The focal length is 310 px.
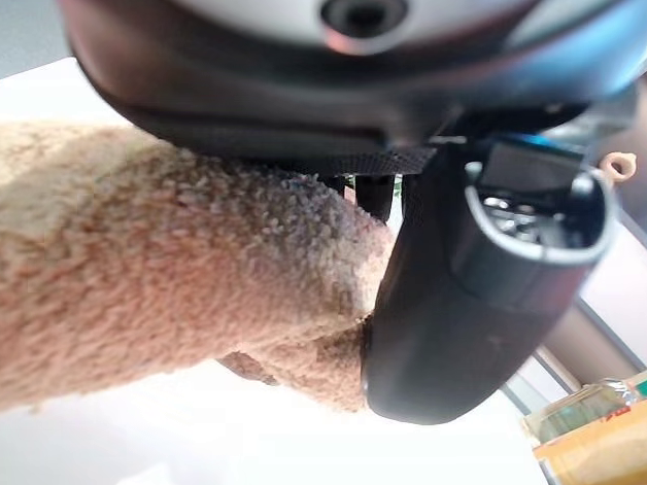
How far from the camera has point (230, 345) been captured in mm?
77

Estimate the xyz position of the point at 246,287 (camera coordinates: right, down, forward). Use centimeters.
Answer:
(-1.8, 1.1, 7.5)

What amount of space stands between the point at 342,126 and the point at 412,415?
0.245ft

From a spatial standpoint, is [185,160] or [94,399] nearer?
[185,160]

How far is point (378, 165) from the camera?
2.80 inches

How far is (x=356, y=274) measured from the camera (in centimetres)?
8.2

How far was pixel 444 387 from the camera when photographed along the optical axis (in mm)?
73

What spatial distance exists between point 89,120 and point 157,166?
0.061 ft

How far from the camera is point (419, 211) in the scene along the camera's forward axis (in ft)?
0.205

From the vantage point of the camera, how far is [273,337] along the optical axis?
0.077m

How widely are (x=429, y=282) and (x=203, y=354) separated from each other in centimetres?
5.4

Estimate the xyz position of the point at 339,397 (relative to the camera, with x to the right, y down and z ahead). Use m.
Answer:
(0.005, 0.045, 0.089)

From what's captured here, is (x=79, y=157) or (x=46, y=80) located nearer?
(x=79, y=157)

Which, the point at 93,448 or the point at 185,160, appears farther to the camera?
the point at 93,448

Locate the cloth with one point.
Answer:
(150,253)

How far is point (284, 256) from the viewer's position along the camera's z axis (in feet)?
0.247

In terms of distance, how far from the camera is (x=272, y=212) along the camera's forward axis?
0.073m

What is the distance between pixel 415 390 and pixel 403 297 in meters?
0.027
